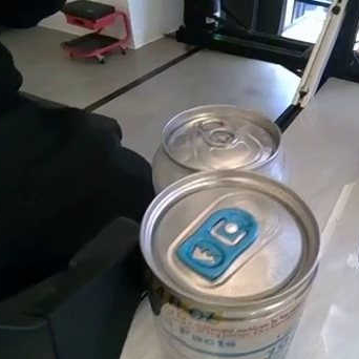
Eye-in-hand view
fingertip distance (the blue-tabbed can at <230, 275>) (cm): 2.7
